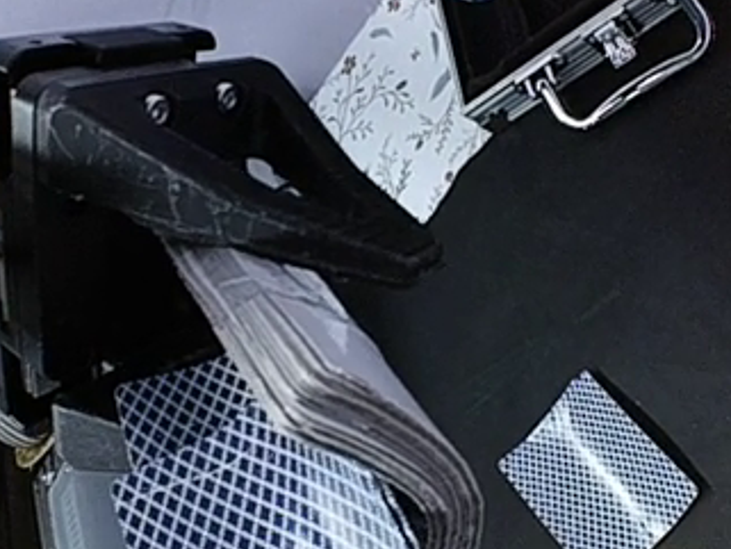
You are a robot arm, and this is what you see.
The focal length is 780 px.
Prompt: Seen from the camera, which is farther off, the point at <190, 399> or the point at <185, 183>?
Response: The point at <190, 399>.

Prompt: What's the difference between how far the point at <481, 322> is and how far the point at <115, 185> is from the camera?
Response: 29.2 cm.

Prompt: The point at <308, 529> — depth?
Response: 12.4 cm.

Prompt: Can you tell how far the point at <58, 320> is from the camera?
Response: 16.4 cm.

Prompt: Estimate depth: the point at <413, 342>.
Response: 46.9 cm.

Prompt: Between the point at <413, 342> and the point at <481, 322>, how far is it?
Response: 5.4 cm.

